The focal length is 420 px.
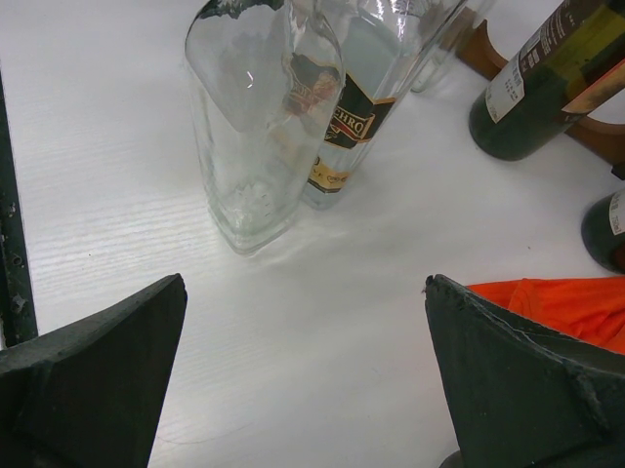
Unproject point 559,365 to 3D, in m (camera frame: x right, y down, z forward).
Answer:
(0.042, 0.022, 0.072)

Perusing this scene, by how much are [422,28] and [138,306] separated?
0.153 metres

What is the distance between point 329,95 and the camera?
0.170 m

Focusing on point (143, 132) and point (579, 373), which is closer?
point (579, 373)

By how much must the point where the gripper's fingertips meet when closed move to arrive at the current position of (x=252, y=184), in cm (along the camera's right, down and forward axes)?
(-2.9, -4.3, 7.3)

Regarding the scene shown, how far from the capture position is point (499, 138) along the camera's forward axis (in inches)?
14.62

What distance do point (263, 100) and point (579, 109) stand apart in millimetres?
269

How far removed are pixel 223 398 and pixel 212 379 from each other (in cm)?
1.5

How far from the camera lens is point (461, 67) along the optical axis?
0.425 metres

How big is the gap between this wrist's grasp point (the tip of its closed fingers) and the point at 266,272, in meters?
0.180

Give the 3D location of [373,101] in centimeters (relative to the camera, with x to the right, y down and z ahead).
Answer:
(2.9, -6.4, 20.3)

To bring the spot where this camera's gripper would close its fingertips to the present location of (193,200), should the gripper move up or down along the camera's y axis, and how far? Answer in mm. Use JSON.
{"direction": "up", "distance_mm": 44}

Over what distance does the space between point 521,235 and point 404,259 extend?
116 millimetres

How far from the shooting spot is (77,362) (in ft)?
0.261

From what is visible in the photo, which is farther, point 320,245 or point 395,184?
point 395,184

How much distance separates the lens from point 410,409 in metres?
0.314

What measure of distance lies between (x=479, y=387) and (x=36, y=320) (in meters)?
0.299

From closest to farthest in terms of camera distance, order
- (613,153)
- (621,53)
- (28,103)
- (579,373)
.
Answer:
1. (579,373)
2. (621,53)
3. (28,103)
4. (613,153)

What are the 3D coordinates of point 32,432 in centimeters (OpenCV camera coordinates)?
(-4.5, 3.2, 6.7)

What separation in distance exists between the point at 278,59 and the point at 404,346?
245mm

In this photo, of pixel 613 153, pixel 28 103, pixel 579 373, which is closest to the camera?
pixel 579 373

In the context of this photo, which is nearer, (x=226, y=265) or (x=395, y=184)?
(x=226, y=265)

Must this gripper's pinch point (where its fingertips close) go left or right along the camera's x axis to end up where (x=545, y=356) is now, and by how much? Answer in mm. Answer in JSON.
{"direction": "right", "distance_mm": 46}

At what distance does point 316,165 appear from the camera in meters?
0.281

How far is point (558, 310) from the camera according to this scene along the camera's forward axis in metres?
0.349

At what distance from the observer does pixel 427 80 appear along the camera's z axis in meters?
0.409

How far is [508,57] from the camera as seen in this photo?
0.440 m
